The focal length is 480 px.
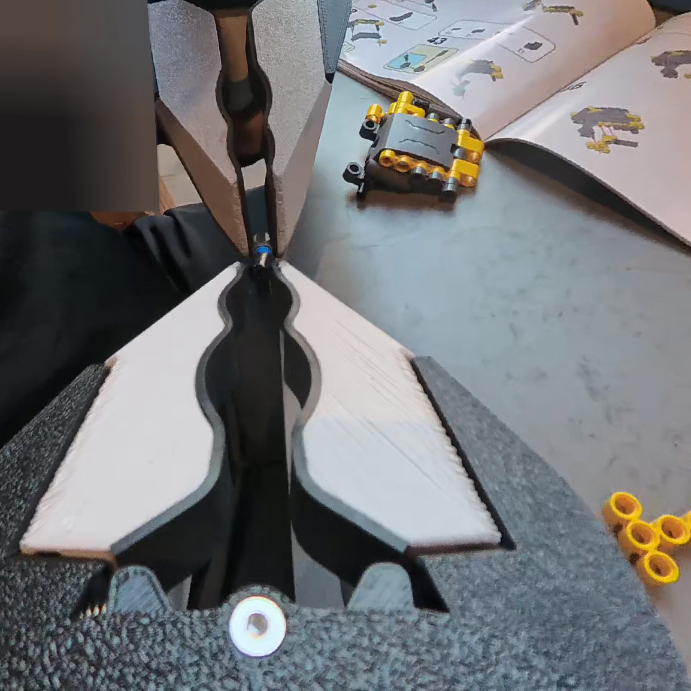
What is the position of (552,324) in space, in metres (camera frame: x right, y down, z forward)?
(0.076, -0.009, 0.201)

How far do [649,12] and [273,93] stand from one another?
0.241 m

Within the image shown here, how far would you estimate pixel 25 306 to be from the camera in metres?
0.179

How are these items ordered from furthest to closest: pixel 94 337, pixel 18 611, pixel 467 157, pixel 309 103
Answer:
pixel 467 157, pixel 94 337, pixel 309 103, pixel 18 611

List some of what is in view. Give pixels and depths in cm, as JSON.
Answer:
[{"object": "small black-yellow assembly", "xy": [414, 147], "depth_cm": 23.2}, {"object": "open instruction booklet", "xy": [619, 91], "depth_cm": 24.5}]

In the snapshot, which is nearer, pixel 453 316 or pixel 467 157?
pixel 453 316

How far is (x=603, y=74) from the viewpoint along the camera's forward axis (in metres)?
0.257

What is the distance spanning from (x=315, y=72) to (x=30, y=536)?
0.536 feet

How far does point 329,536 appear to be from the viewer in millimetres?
73

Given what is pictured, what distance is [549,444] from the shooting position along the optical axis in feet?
0.583

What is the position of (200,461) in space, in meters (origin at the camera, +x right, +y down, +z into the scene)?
(-0.023, 0.018, 0.073)

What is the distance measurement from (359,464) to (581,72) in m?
0.282

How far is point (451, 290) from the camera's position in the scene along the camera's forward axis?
212 mm

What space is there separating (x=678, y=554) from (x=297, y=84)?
184 millimetres

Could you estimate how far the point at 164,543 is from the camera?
65 millimetres

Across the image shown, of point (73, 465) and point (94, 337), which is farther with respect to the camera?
point (94, 337)

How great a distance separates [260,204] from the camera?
260 millimetres

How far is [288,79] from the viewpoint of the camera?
6.37 inches
